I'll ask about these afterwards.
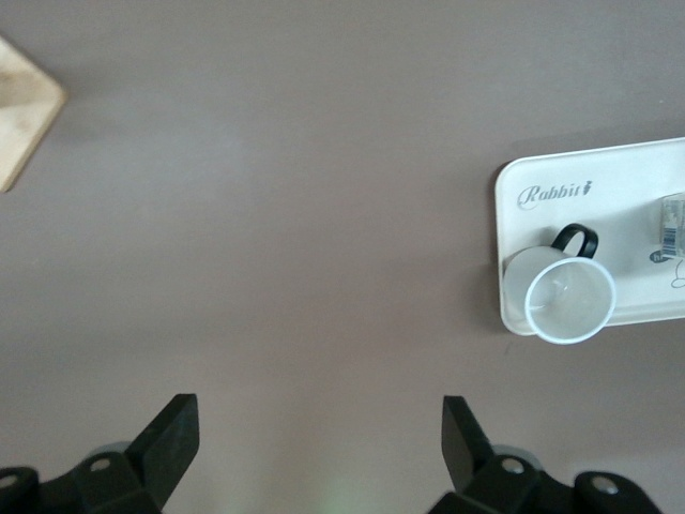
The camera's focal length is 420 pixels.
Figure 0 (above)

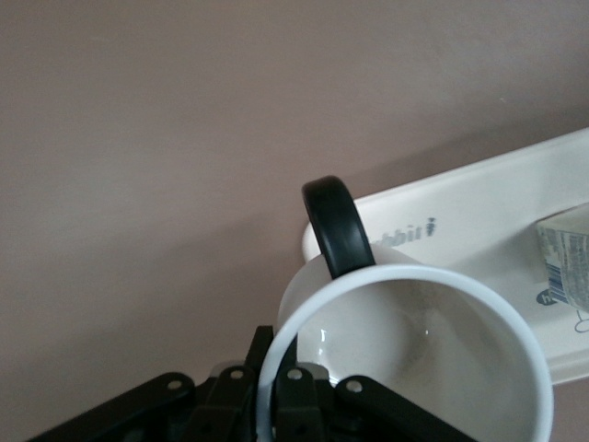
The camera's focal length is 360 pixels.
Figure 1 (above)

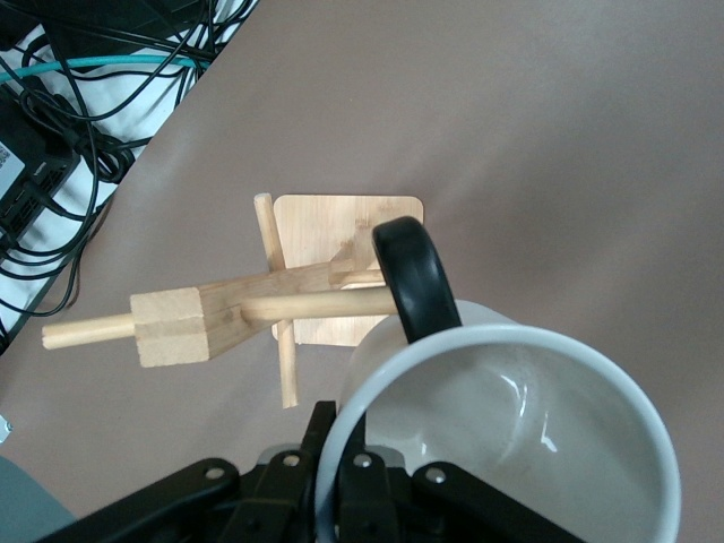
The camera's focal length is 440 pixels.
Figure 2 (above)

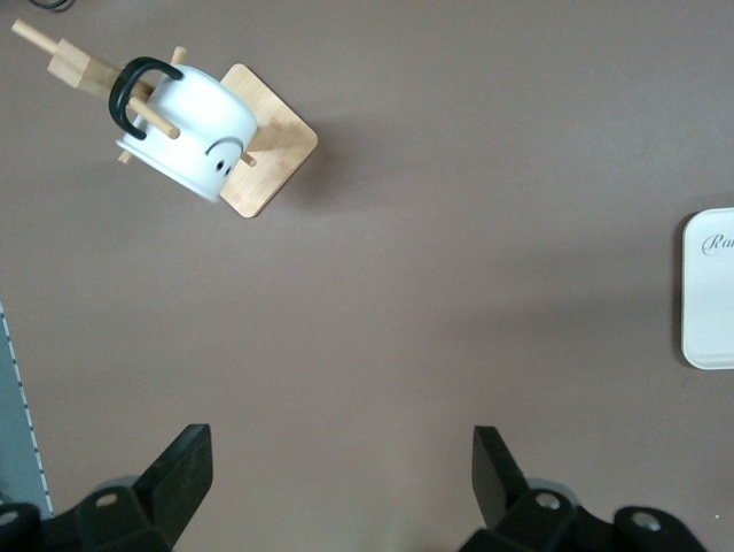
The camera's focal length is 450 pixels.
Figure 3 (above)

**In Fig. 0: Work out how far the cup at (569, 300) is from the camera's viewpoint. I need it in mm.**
About 507 mm.

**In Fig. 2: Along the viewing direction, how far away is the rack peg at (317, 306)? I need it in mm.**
About 154 mm.

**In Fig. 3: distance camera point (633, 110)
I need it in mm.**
About 587 mm.

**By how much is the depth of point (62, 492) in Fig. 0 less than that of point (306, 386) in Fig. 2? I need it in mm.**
390 mm.

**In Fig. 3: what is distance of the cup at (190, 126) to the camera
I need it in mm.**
About 358 mm.

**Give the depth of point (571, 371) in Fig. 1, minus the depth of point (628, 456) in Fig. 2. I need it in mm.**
194 mm.

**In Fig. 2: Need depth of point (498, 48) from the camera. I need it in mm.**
About 440 mm.

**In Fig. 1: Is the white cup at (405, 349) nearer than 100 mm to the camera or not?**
No.

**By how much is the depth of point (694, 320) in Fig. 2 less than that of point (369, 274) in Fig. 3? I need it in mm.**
219 mm.

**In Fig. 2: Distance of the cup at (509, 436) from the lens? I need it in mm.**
About 190 mm.

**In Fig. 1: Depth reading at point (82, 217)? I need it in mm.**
About 326 mm.

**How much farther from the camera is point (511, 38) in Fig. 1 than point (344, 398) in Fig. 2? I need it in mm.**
154 mm.

